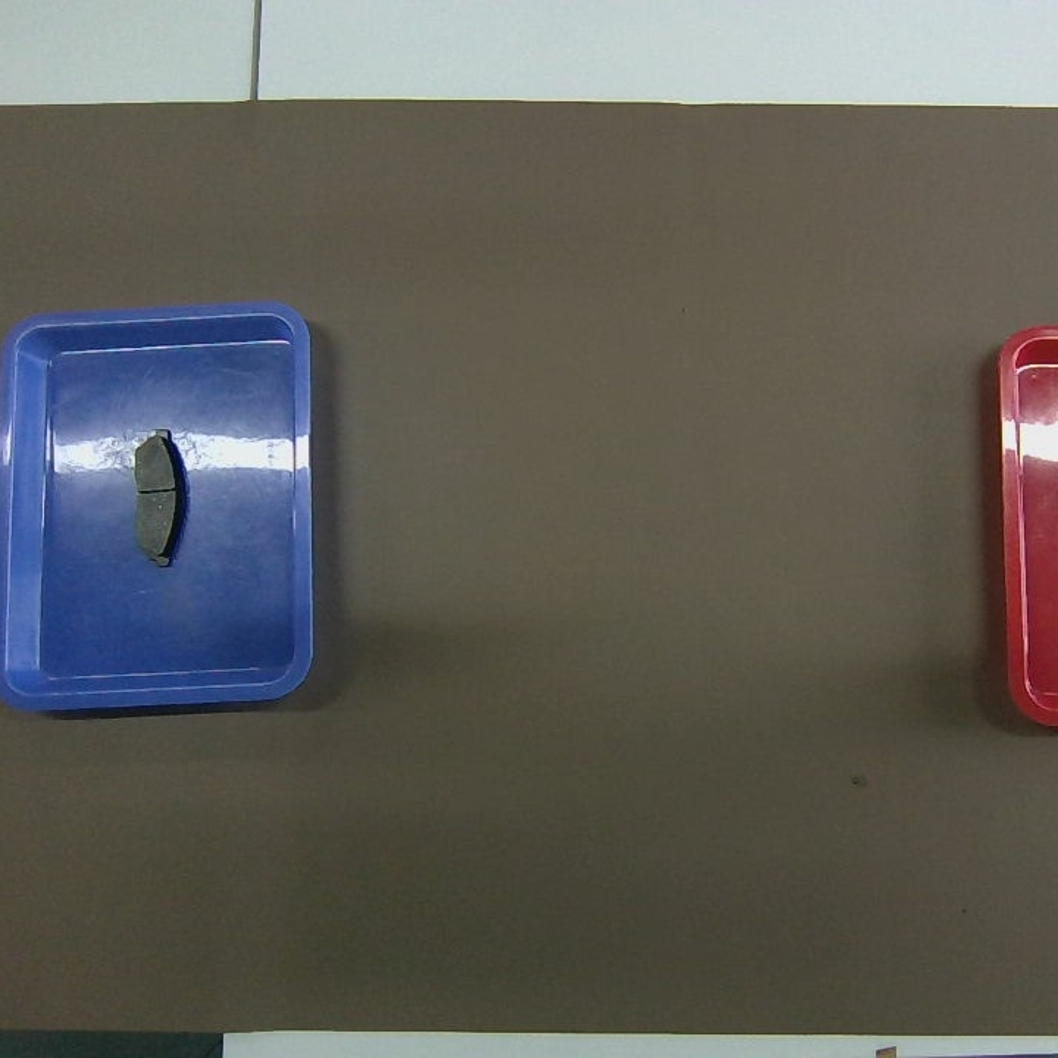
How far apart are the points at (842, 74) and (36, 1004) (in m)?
1.041
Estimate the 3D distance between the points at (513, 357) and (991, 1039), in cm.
68.9
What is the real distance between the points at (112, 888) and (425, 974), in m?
0.264
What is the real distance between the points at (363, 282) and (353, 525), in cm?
21.5
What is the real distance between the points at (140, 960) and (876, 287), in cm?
83.2
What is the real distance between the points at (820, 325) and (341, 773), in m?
0.558
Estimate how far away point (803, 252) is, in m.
0.886
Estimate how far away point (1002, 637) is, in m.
0.843
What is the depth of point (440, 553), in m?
0.853
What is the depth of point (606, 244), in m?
0.887
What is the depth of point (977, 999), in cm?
81.4
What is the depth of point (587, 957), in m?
0.816
